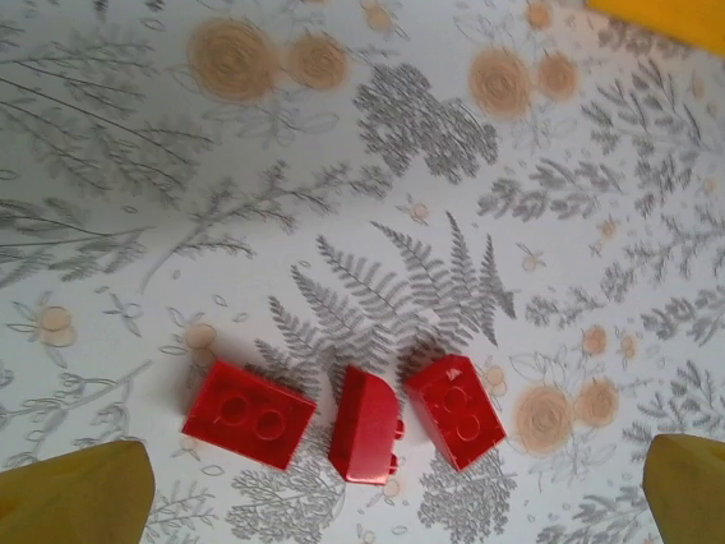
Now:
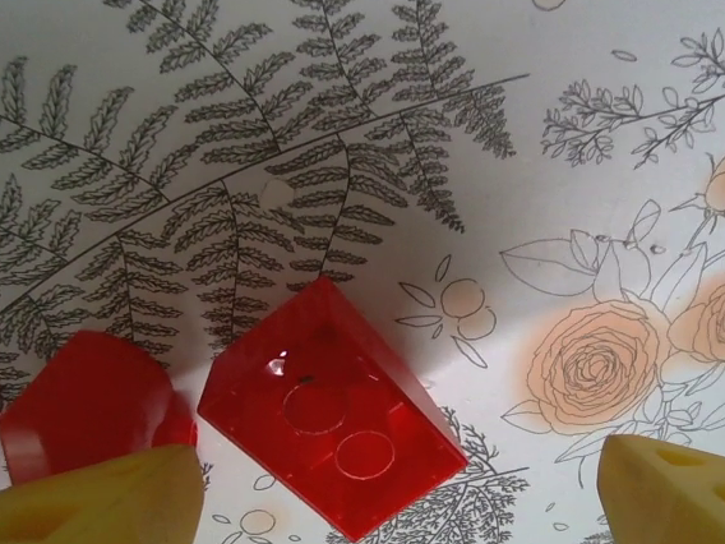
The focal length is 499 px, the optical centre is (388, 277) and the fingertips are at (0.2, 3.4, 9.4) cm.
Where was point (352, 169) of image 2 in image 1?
[462, 314]
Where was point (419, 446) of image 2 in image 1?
[488, 426]
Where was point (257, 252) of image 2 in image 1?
[423, 341]
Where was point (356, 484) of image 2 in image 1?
[463, 442]
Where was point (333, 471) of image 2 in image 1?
[456, 434]
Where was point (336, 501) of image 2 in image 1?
[455, 449]
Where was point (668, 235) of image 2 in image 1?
[570, 360]
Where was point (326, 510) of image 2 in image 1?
[452, 451]
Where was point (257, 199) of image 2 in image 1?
[427, 320]
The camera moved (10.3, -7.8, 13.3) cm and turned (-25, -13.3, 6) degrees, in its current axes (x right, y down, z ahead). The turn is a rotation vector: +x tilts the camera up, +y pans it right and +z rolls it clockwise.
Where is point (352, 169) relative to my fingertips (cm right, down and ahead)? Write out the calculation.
Same point in image 1: (462, 314)
Lens distortion: small
Without the rotation = (462, 314) rotated by (25, 13.3, -6) degrees = (590, 65)
Parallax in x = 590 - 352 = 238 px
Pixels from centre = 590 - 388 = 202 px
Depth = (focal length * move right - pixels from centre * move ahead) / parallax = (499 * 10.3 - 202 * 13.3) / 238 = (5139.7 - 2686.6) / 238 = 2453.1 / 238 = 10.3 cm
Right of the camera = (x - centre x) * depth / focal length = (352 - 388) * 10.3 / 499 = -0.7 cm
Down from the camera = (y - centre y) * depth / focal length = (169 - 277) * 10.3 / 499 = -2.2 cm
From the fingertips = (right, down, depth) - fingertips = (-0.7, -2.2, 10.3) - (0.2, 3.4, 9.4) = (-0.9, -5.6, 0.9) cm
If I closed now, would that point be between the fingertips? no
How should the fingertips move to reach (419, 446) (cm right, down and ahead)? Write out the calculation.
Same point in image 1: (488, 426)
Lens distortion: small
Without the rotation = (488, 426) rotated by (25, 13.3, -6) degrees = (618, 187)
Parallax in y = 187 - 446 = -259 px
Pixels from centre = 187 - 277 = -90 px
Depth = (focal length * move down - pixels from centre * move ahead) / parallax = (499 * (-7.8) - (-90) * 13.3) / (-259) = (-3892.2 - (-1197)) / (-259) = -2695.2 / (-259) = 10.4 cm
Right of the camera = (x - centre x) * depth / focal length = (419 - 388) * 10.4 / 499 = 0.6 cm
Down from the camera = (y - centre y) * depth / focal length = (446 - 277) * 10.4 / 499 = 3.5 cm
From the fingertips = (right, down, depth) - fingertips = (0.6, 3.5, 10.4) - (0.2, 3.4, 9.4) = (0.4, 0.1, 1.0) cm
If I closed now, would that point be between the fingertips? maybe
